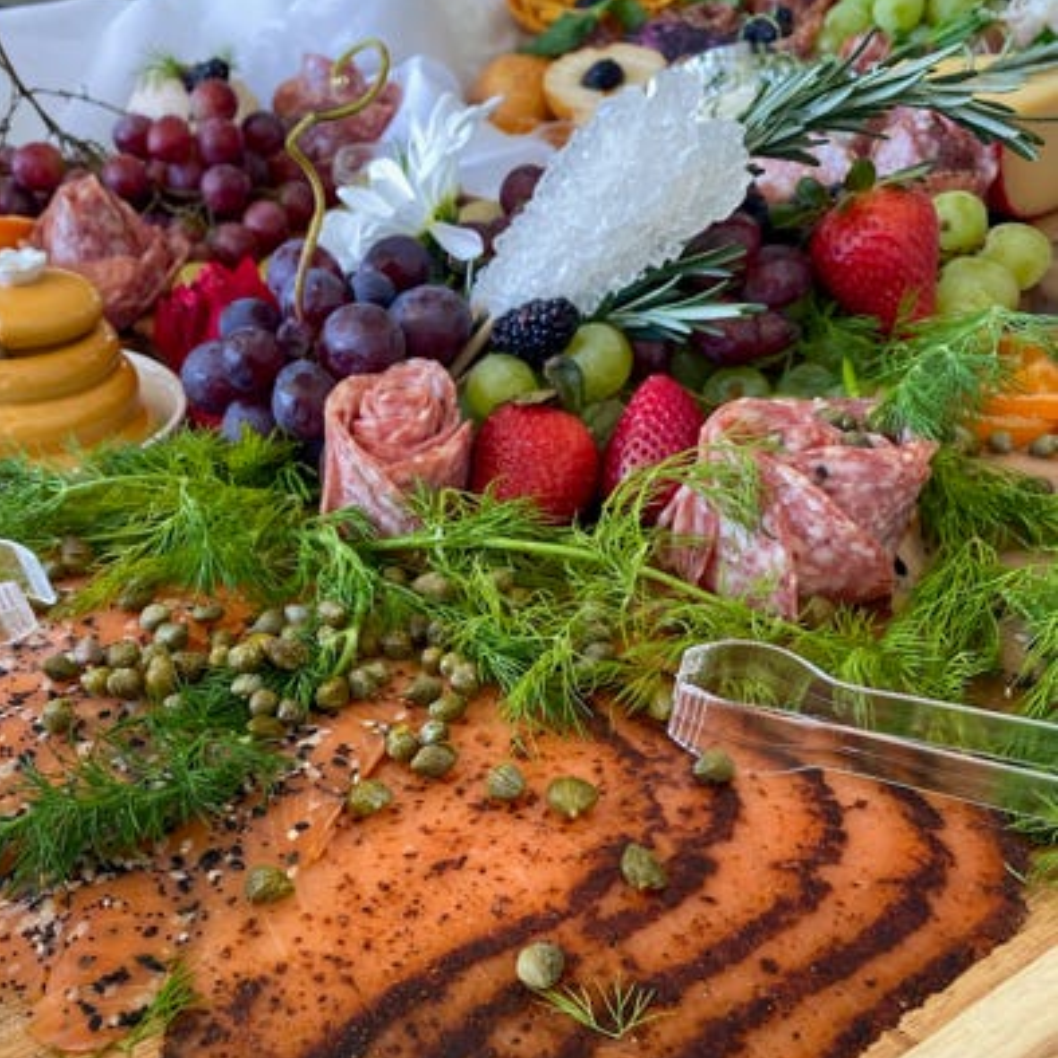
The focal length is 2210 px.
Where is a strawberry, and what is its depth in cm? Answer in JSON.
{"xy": [879, 253], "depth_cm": 67.0}
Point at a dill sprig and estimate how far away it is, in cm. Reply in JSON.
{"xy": [124, 793], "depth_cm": 53.5}
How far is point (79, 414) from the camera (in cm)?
68.8
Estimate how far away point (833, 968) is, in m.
0.506
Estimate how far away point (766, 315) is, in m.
0.662
